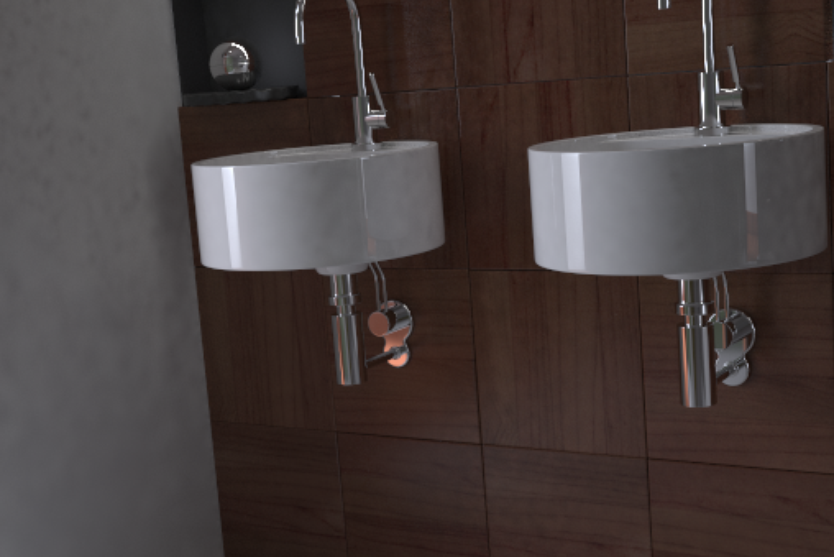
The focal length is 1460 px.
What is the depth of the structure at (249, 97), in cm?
277.2
